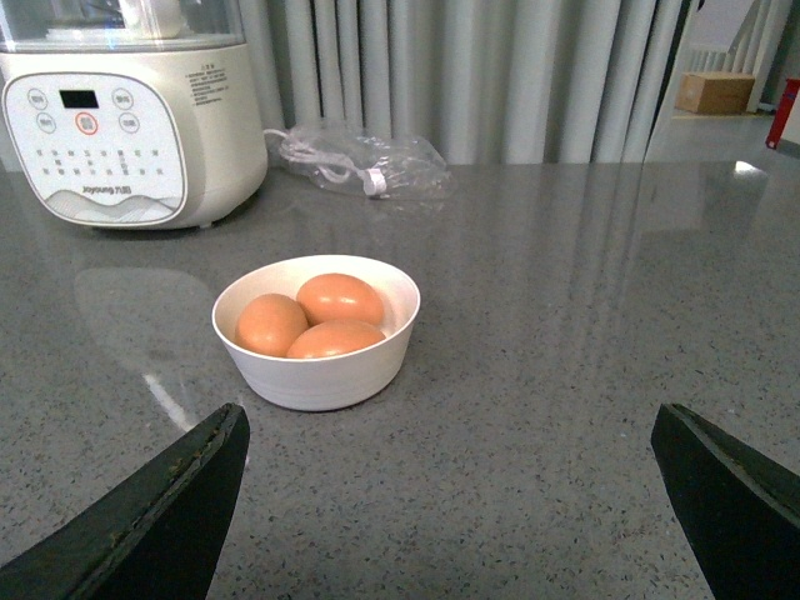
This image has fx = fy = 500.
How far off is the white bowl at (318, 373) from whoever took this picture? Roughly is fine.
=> ~25 centimeters
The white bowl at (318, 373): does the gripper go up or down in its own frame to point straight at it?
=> down
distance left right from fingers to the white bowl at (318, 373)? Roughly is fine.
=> 5 centimeters left
